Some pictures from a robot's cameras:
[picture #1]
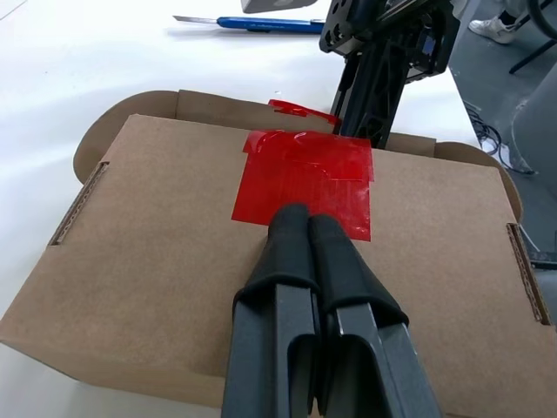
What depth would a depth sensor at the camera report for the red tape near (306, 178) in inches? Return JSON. {"value_in": 4.8}
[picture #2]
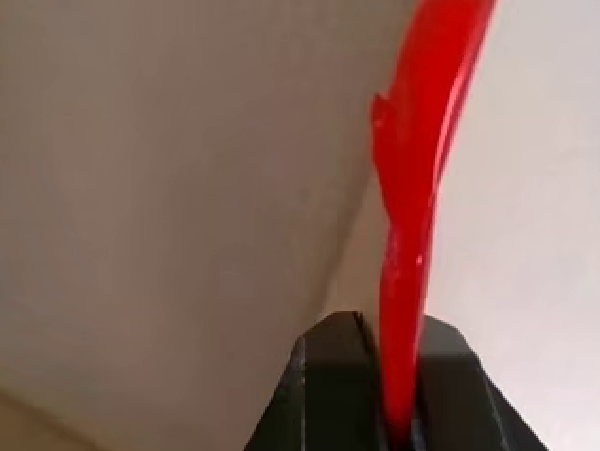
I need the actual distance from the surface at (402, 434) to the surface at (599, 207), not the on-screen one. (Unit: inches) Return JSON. {"value_in": 5.5}
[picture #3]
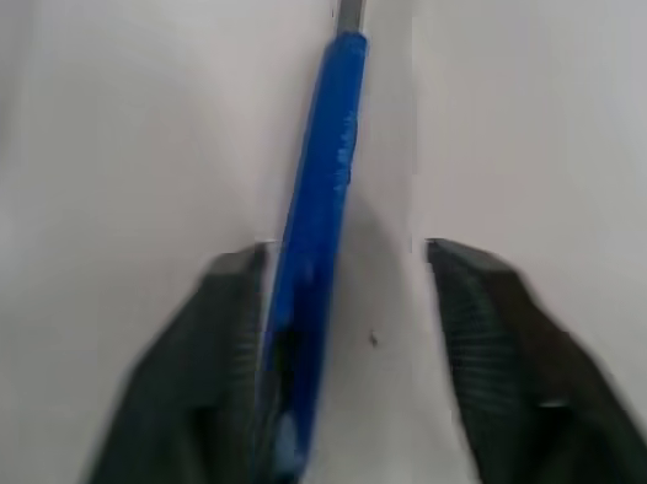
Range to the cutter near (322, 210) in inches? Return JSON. {"value_in": 4.4}
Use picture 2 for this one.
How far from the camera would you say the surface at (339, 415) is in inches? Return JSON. {"value_in": 2.6}
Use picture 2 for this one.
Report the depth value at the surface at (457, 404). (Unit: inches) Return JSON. {"value_in": 2.6}
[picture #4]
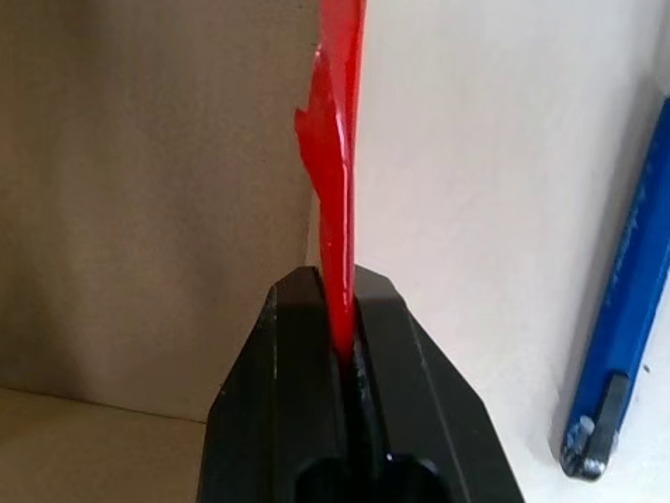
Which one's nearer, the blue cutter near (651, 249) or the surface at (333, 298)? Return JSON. {"value": "surface at (333, 298)"}
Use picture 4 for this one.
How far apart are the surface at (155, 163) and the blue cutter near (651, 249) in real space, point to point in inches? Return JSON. {"value_in": 5.9}
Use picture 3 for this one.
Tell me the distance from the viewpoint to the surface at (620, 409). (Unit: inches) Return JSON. {"value_in": 2.4}
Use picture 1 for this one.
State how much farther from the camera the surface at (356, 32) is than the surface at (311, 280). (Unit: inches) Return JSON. {"value_in": 3.9}
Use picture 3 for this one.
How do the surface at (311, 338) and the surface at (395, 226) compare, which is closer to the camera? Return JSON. {"value": "surface at (311, 338)"}
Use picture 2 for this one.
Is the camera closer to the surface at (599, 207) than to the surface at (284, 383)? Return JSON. {"value": false}
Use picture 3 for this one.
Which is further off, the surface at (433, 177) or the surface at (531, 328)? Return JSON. {"value": "surface at (433, 177)"}
